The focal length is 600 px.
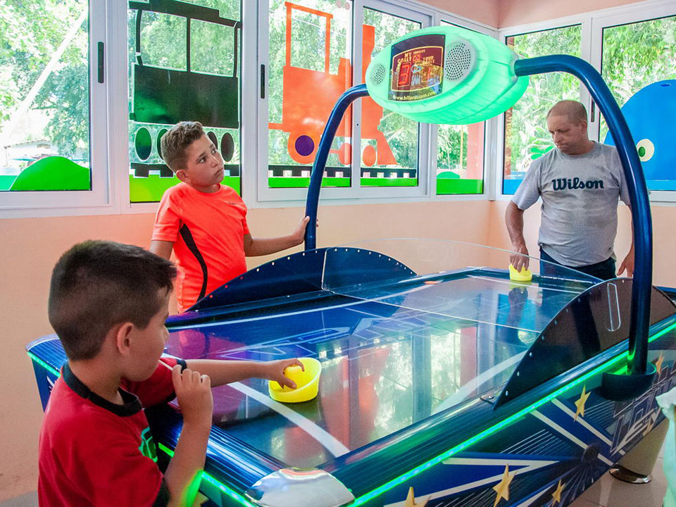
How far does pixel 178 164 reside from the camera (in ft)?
7.24

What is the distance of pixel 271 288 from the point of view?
6.95ft

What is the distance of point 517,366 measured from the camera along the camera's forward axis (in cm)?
126

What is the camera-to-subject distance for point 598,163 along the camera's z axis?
286cm

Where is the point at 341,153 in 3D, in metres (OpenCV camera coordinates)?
(0.03, -0.66, 4.00)

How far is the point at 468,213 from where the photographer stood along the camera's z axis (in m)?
5.05

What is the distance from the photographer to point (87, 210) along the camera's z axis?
2.65m

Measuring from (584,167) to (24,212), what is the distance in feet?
8.21

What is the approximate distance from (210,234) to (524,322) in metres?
1.14

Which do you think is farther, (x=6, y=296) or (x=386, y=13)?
(x=386, y=13)

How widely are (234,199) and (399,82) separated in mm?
936

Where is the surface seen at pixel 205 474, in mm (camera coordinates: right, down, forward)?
(-205, 341, 928)

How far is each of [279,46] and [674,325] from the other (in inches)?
101

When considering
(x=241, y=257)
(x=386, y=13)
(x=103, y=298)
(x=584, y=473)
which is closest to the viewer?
(x=103, y=298)

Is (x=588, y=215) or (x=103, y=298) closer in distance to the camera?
(x=103, y=298)

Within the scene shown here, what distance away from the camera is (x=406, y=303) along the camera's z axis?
2.08 m

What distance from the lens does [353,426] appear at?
109cm

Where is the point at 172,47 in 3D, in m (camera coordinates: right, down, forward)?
(-0.81, -1.01, 2.95)

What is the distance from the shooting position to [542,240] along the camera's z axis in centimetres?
308

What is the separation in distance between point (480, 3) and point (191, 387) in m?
4.75

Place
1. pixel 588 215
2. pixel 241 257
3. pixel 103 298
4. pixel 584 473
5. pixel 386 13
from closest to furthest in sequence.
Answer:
pixel 103 298, pixel 584 473, pixel 241 257, pixel 588 215, pixel 386 13

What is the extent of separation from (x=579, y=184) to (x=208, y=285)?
71.3 inches

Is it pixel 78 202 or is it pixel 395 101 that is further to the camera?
pixel 78 202
